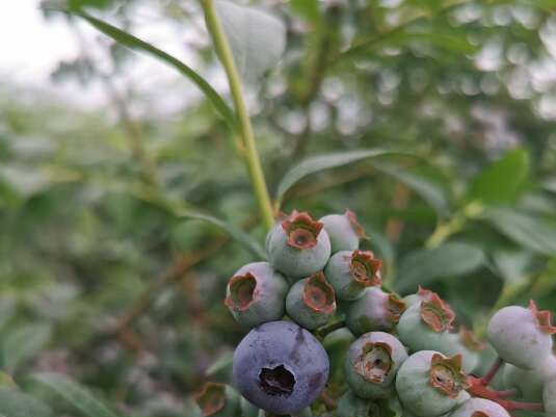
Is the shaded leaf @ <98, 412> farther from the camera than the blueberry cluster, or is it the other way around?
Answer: The shaded leaf.
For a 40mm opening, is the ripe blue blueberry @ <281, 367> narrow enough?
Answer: Yes.
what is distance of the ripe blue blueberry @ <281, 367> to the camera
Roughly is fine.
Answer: 157mm.
